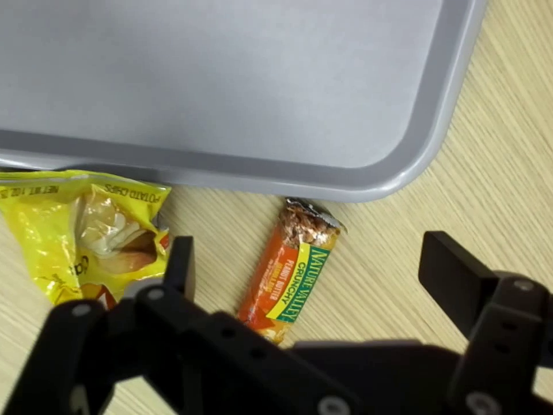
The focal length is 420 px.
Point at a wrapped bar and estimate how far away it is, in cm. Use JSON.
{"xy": [291, 271], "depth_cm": 30.5}
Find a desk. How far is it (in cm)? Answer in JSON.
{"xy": [518, 172], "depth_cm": 31.4}
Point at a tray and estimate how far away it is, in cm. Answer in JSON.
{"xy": [202, 86], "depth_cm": 27.4}
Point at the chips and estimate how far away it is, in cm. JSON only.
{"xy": [87, 230], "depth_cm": 26.4}
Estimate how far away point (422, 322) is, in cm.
36.2
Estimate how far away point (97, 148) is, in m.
0.279
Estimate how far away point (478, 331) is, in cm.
8.8
